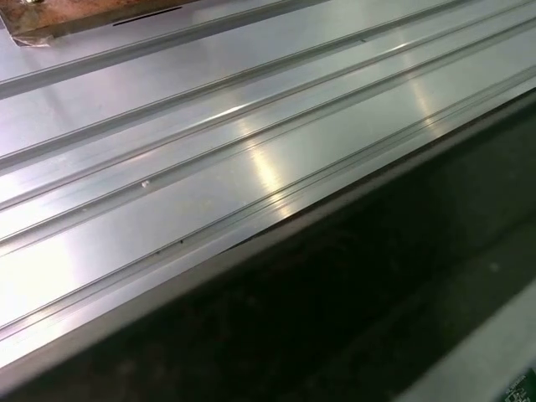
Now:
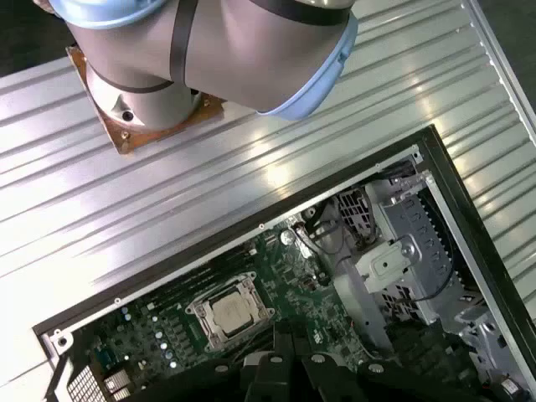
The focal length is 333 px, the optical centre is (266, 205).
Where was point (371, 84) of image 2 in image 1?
hidden
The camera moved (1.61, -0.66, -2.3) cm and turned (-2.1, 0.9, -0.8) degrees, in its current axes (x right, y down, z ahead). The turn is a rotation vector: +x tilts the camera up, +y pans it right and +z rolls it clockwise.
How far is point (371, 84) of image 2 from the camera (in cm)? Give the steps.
In image 1: hidden, so can't triangulate
Depth: about 38.4 cm
